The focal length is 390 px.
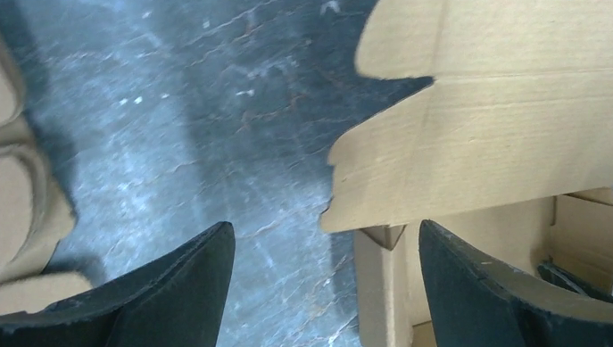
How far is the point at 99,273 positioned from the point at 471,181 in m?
0.215

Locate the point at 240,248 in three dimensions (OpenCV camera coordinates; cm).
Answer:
(-4.1, 4.7, 24.5)

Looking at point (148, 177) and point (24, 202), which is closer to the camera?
point (24, 202)

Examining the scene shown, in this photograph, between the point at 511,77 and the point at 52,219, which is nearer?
the point at 511,77

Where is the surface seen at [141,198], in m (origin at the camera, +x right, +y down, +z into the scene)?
(-0.094, 0.014, 0.225)

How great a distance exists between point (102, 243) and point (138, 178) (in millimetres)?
42

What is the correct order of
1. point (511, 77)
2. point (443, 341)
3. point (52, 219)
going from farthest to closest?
point (52, 219)
point (511, 77)
point (443, 341)

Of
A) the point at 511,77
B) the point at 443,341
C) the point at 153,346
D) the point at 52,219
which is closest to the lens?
the point at 153,346

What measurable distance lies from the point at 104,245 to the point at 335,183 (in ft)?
0.473

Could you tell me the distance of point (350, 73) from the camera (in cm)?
24.1

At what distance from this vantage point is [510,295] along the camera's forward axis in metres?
0.074

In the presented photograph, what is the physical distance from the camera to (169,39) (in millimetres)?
214

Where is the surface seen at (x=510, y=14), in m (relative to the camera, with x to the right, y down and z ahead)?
(0.080, -0.062, 0.146)

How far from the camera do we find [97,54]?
0.207 metres

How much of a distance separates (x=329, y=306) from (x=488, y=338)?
0.650ft

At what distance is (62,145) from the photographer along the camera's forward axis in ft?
0.690

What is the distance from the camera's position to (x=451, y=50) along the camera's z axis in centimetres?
14.8

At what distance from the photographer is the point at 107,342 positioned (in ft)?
0.213

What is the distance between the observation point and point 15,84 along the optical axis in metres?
0.177

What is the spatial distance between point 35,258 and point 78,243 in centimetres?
2.0

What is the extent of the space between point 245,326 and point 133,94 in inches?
6.26

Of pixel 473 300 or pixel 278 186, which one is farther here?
pixel 278 186

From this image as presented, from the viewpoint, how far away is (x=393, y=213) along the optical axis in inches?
7.74
